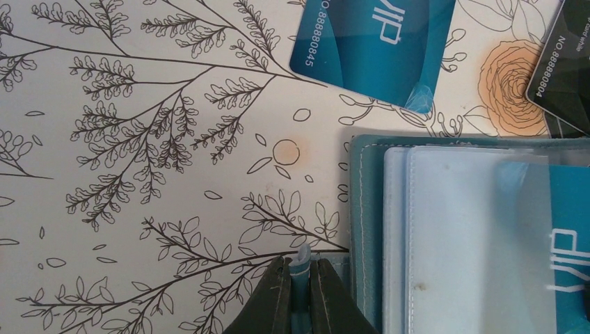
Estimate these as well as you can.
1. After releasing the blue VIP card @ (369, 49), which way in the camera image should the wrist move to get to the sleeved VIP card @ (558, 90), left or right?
right
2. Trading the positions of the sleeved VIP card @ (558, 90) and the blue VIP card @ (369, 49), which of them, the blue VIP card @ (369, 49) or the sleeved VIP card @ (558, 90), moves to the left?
the sleeved VIP card
